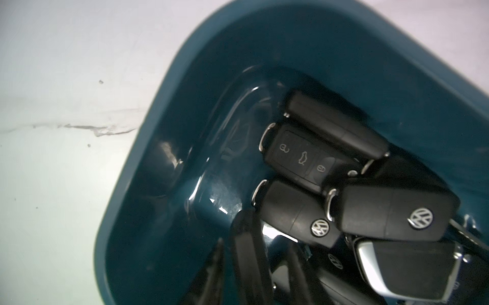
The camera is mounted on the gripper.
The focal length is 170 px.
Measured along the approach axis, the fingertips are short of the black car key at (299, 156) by 2.9 centimeters.
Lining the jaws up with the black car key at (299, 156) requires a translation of 2.8 centimeters right and 4.0 centimeters up.
